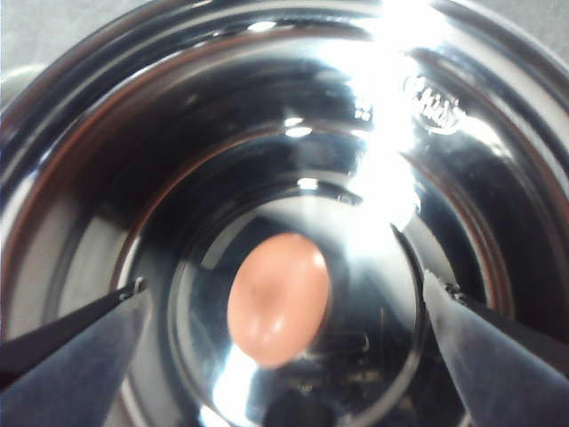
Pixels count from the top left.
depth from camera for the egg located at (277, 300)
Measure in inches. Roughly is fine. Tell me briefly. 7 inches or so.
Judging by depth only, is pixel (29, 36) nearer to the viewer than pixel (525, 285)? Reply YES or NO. NO
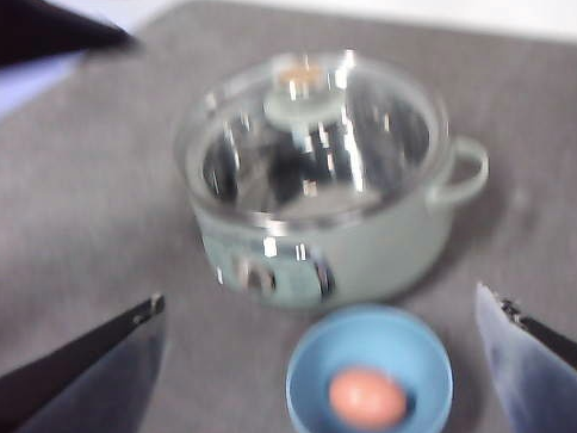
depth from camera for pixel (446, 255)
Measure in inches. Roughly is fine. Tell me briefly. 20 inches or so.
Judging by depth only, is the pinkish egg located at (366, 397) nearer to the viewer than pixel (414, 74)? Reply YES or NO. YES
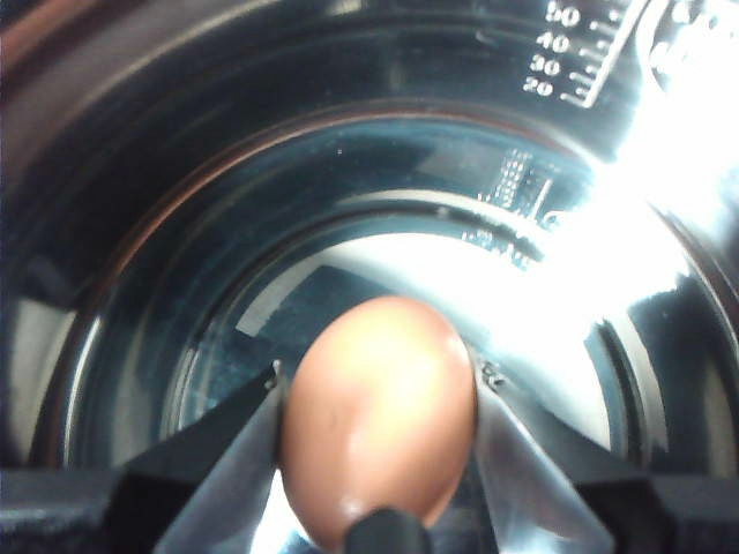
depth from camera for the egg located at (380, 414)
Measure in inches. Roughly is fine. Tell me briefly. 4 inches or so.
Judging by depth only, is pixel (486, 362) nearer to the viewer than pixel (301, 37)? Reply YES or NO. NO
